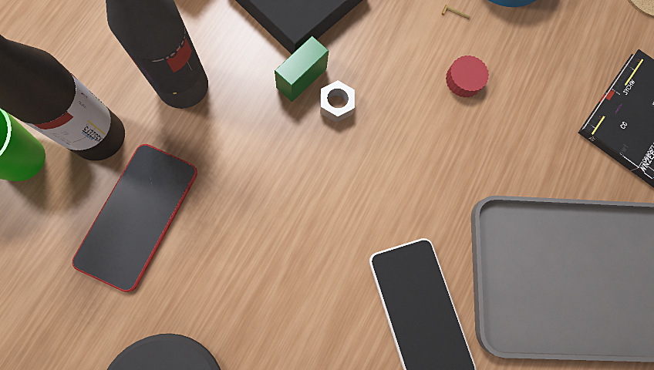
Checking: how far is the phone seen at (x=135, y=218) from my camera right now (inches)? Answer: 18.8 inches
Could you check if the cap seen at (x=466, y=76) is closer to the camera than 40 inches? Answer: yep
does the camera sit more than 40 inches from pixel (x=305, y=52) Answer: nope
